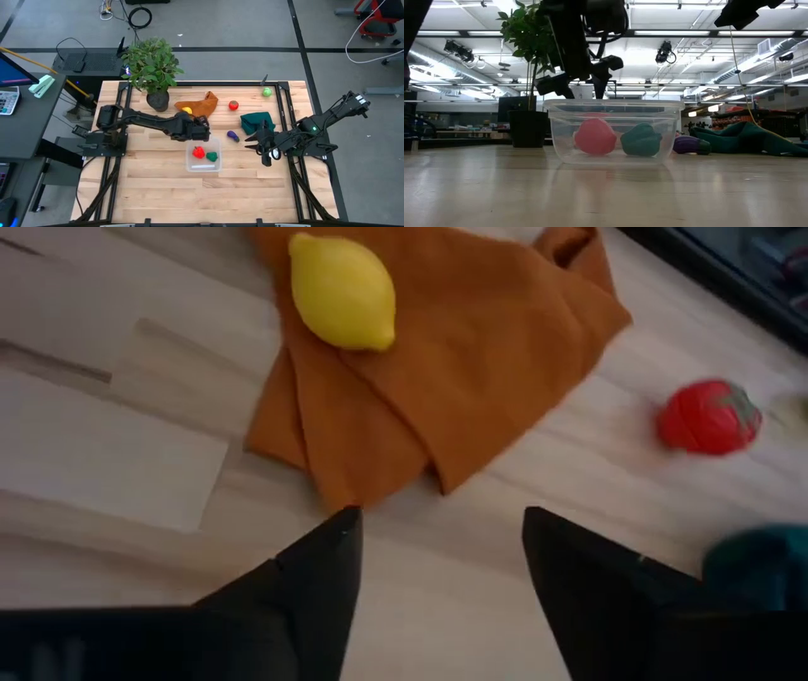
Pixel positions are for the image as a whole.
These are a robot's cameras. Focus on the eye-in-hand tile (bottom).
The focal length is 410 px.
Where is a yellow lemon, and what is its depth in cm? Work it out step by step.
Pixel: (342, 290)
Edge pixels: (292, 291), (394, 291)
Apparent span = 394 - 292 = 102 px
Real span ≈ 4.5 cm
Depth = focal length × real span / apparent span = 410 × 4.5 / 102 = 18.1 cm
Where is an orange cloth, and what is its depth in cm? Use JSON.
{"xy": [454, 353], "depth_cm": 19.9}
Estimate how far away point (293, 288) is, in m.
0.18
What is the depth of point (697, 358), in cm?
33.0
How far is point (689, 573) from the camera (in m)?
0.28
